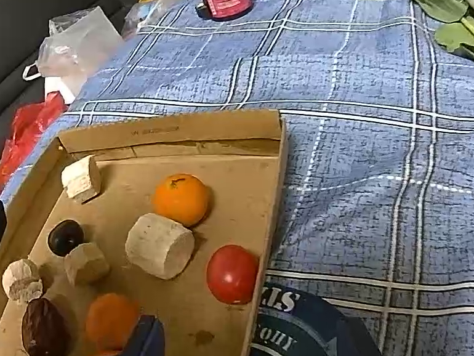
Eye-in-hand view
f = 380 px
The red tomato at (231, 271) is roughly 27mm across.
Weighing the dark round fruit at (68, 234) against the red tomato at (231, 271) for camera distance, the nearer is the red tomato.
